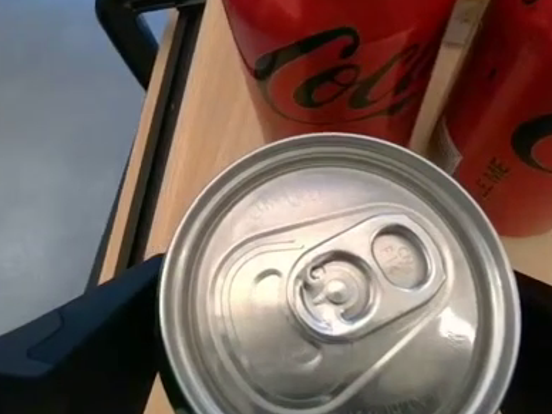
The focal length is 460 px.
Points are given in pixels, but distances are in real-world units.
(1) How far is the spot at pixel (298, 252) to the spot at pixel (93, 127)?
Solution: 134.3 centimeters
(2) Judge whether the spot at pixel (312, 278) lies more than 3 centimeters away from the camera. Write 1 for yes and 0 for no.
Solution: 1
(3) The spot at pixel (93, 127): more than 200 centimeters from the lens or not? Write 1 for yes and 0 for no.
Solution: 0
